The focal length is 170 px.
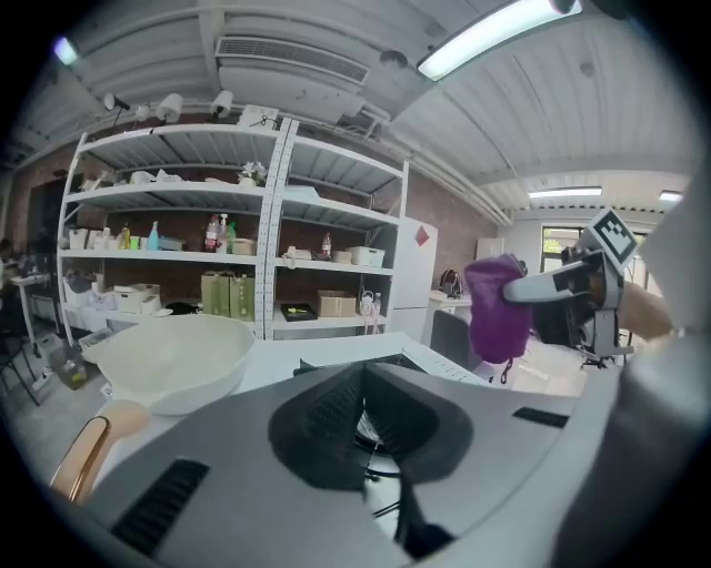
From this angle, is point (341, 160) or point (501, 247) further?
point (501, 247)

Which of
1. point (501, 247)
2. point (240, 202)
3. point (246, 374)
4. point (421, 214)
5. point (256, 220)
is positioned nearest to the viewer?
point (246, 374)

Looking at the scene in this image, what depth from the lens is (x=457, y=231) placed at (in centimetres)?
268.9

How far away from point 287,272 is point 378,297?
0.928 m

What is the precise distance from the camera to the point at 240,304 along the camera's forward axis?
0.940 metres

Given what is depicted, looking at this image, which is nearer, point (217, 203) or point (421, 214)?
point (217, 203)

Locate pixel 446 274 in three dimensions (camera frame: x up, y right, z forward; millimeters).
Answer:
(130, 1365, 2451)

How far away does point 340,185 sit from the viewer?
1639 mm

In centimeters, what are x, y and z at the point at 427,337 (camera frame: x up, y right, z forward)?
(-72.2, 89.8, 205.6)

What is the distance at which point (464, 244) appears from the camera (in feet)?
9.302

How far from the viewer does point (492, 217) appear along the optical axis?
3.064m

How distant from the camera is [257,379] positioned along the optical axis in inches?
11.57

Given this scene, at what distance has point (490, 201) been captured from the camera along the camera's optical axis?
7.947ft

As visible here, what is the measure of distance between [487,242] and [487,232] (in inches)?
21.47

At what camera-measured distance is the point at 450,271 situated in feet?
7.858

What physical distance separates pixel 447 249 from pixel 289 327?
2651mm

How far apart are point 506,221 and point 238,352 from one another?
4885mm

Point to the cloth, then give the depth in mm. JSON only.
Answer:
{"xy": [496, 311], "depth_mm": 166}
